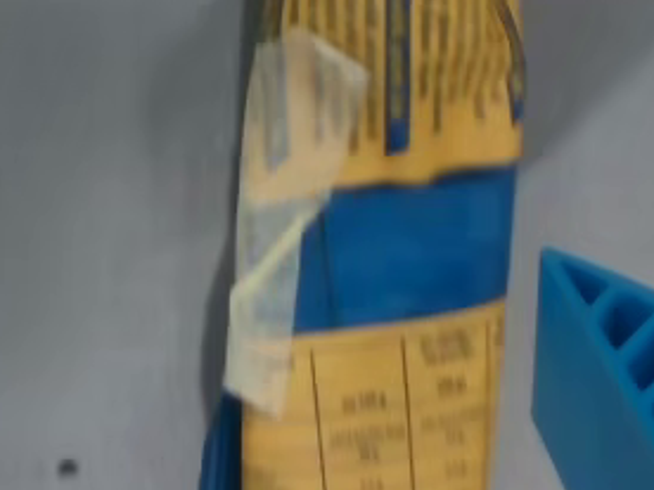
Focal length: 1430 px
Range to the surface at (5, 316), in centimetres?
23 centimetres.
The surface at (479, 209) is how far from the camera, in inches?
8 inches.
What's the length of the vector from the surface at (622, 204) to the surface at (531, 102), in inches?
1 inch.
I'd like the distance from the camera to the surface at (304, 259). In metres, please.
0.21 metres.
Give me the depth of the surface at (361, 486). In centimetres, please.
22 centimetres.
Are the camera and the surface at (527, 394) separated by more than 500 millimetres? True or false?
False.
